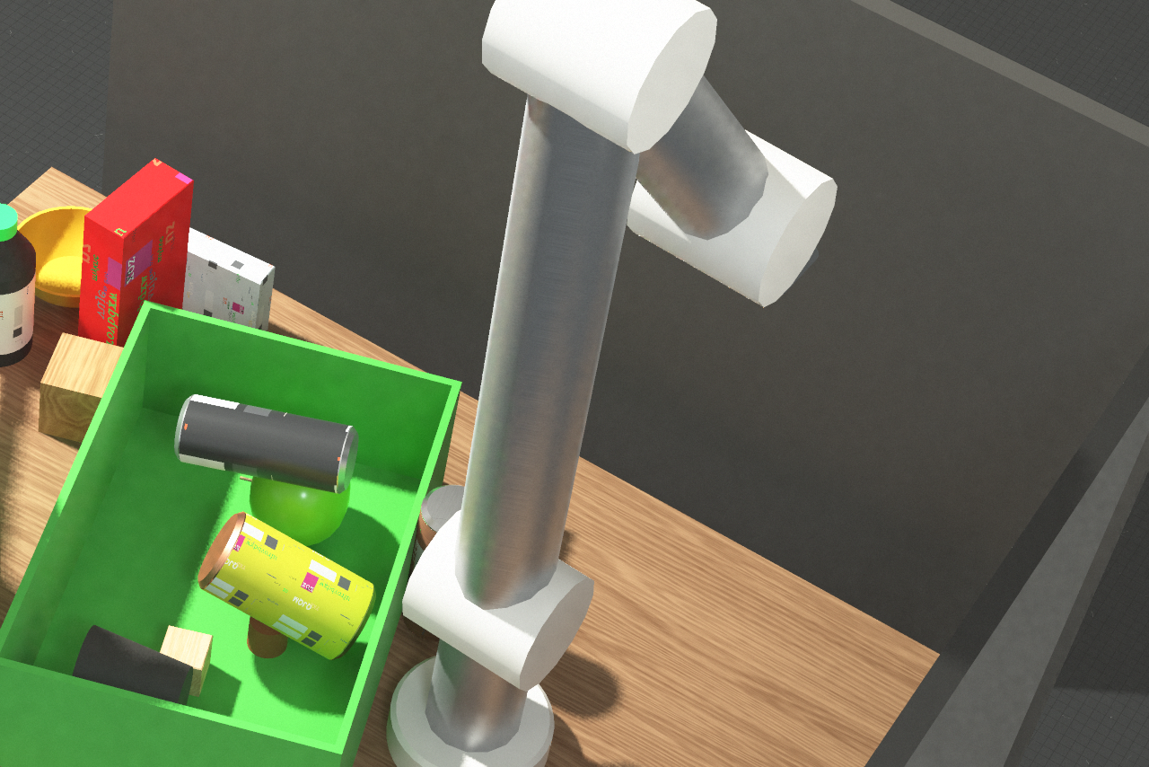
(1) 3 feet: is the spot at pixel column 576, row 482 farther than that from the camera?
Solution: yes
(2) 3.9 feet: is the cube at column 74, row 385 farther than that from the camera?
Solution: yes
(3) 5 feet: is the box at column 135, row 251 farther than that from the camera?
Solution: yes
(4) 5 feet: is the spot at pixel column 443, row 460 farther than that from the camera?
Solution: yes
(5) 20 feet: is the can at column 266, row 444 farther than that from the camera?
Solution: no
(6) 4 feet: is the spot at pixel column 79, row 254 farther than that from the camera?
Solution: yes
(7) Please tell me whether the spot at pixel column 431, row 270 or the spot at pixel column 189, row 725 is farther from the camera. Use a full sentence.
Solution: In this photo, of the spot at pixel column 431, row 270 and the spot at pixel column 189, row 725, the more distant one is the spot at pixel column 431, row 270.
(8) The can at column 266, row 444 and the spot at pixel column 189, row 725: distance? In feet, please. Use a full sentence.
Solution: The segment joining the can at column 266, row 444 and the spot at pixel column 189, row 725 has a length of 0.8 feet.
